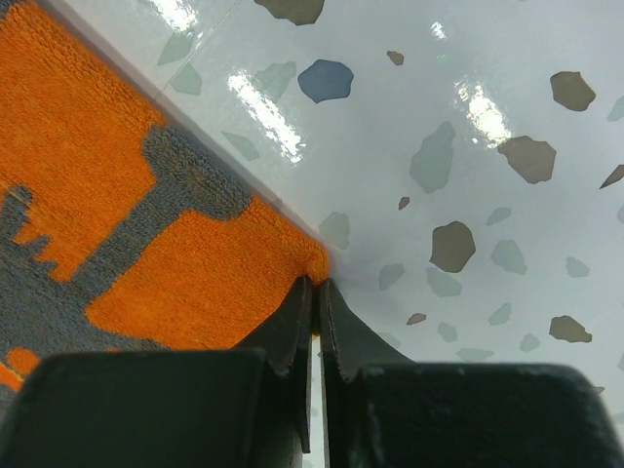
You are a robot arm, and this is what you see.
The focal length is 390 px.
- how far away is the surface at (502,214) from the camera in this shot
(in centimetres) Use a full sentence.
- The surface at (502,214) is at a depth of 12.7 centimetres.
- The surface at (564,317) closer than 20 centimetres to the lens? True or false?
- true
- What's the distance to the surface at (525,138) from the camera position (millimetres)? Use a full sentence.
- The surface at (525,138) sits 113 millimetres from the camera.
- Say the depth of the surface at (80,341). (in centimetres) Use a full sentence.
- The distance from the camera to the surface at (80,341) is 17.5 centimetres.
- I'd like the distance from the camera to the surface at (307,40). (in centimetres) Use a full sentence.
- In this image, the depth of the surface at (307,40) is roughly 10.7 centimetres.
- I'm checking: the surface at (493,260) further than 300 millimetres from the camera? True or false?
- false
